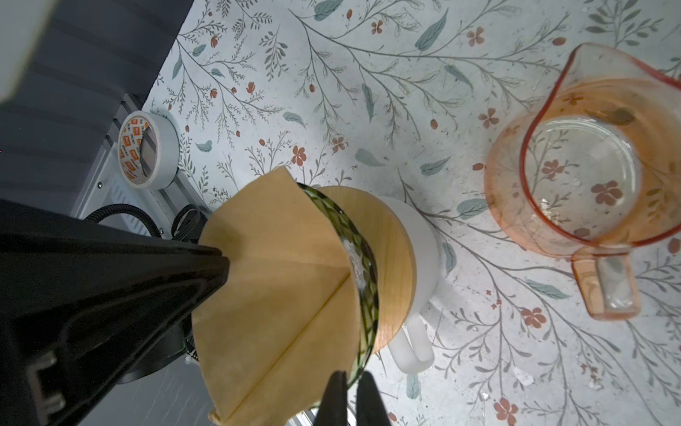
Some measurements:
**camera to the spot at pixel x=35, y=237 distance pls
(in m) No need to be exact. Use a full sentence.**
From the viewpoint of this photo, the spot at pixel x=35, y=237 is 0.09 meters away.

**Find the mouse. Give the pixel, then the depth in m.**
This photo doesn't show any mouse.

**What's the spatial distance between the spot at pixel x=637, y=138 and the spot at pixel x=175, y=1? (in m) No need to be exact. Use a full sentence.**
The distance from the spot at pixel x=637, y=138 to the spot at pixel x=175, y=1 is 0.51 meters.

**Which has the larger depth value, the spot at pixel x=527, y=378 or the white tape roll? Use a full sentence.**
Between the white tape roll and the spot at pixel x=527, y=378, the one that lies farther from the camera is the white tape roll.

